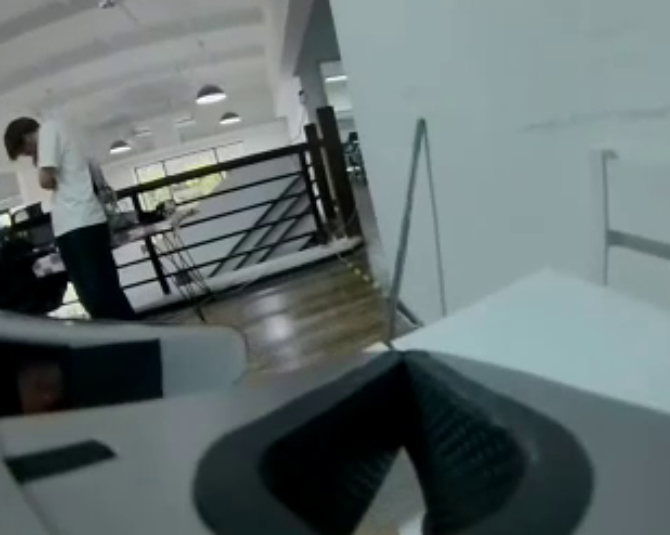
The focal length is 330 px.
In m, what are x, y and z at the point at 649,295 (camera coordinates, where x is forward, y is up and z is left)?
(0.302, -0.059, -0.382)

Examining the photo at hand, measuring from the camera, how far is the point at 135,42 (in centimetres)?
392.6

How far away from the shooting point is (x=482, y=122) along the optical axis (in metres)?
0.55

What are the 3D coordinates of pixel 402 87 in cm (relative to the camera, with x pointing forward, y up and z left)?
(82.1, 50.7, -17.8)

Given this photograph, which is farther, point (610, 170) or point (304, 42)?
point (304, 42)

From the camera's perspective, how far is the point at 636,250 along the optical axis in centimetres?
30.1

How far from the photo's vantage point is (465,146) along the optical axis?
2.086ft

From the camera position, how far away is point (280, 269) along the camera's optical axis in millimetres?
2667

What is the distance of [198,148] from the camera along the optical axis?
4.86m

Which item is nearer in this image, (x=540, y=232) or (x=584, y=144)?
(x=584, y=144)

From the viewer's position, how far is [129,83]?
14.402 ft

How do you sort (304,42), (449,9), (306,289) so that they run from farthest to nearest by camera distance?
(304,42), (306,289), (449,9)

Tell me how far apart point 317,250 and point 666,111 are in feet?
8.32

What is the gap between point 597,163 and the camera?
12.20 inches

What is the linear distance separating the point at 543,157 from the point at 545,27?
205 mm

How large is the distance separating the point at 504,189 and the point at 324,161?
216.1 cm

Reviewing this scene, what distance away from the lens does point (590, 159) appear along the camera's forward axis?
31.8cm

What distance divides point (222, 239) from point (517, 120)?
243.6cm

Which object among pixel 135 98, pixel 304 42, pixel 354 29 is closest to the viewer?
pixel 354 29

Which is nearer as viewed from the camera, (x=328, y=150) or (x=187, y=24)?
(x=328, y=150)

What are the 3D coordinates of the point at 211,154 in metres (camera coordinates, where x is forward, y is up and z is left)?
(4.811, 1.632, 1.938)

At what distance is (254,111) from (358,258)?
11.596 feet

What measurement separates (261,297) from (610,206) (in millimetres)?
2265
